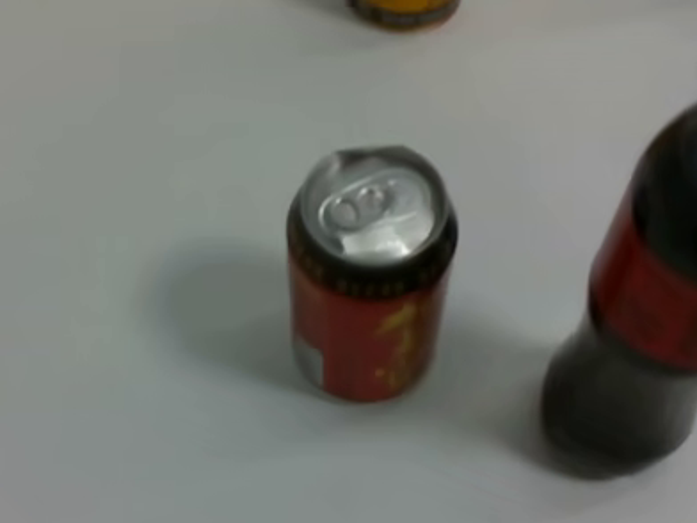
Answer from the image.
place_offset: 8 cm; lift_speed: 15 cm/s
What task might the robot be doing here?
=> Possibly picking up a drink container
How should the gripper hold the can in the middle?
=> Gently around its sides, keeping it upright
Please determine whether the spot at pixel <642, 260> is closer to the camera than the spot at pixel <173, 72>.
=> Yes.
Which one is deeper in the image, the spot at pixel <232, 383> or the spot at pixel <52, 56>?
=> The spot at pixel <52, 56>.
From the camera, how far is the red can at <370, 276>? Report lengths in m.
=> 0.378 m.
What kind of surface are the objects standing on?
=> A plain, pale, smooth surface
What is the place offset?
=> 8 cm
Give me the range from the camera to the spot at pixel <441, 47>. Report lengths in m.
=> 0.576 m.
